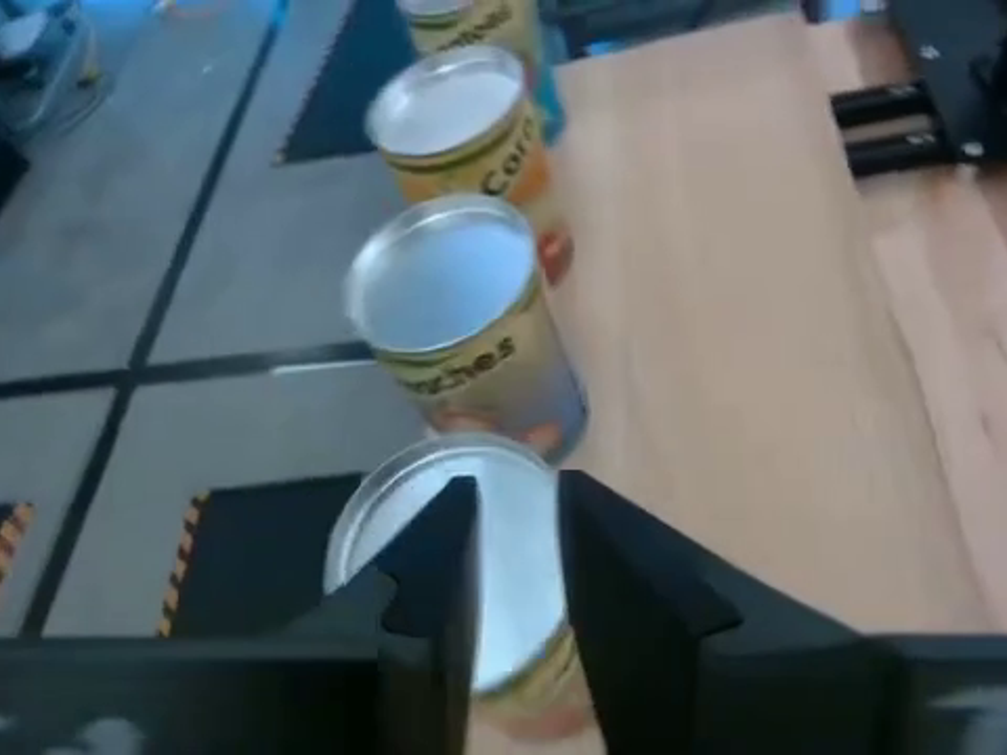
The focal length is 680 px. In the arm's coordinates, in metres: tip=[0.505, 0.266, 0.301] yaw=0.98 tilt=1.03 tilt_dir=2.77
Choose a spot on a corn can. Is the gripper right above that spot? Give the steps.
Corn can: at (531, 598)
Spot straight below the gripper: (640, 696)
Error right in the picture ≈ -0.009 m
Error up in the picture ≈ 0.000 m
Picture right, in the arm's axes = (cos(yaw), sin(yaw)) = (cos(0.98), sin(0.98)) = (0.557, 0.830)
Picture up, in the arm's axes = (-sin(yaw), cos(yaw)) = (-0.830, 0.557)
Move = error right × picture right + error up × picture up = -0.009 × (0.557, 0.830) + 0.000 × (-0.830, 0.557) = (-0.005, -0.007) m
New position = tip + move = (0.505, 0.266) + (-0.005, -0.007) = (0.500, 0.259) m
Distance to move = √((-0.005)² + (-0.007)²) = 0.009 m
Lined up (within 0.02 m)? 0.009 < 0.02, so yes
